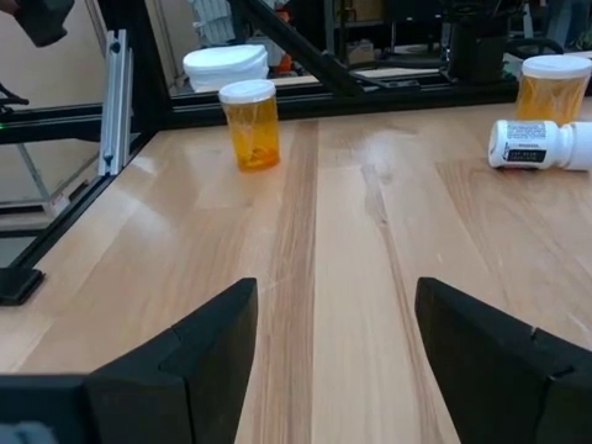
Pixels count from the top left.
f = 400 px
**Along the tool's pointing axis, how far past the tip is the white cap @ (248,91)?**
23.3 cm

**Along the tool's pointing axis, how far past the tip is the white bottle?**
18.3 cm

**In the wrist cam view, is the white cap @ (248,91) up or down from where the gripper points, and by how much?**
4.2 cm up

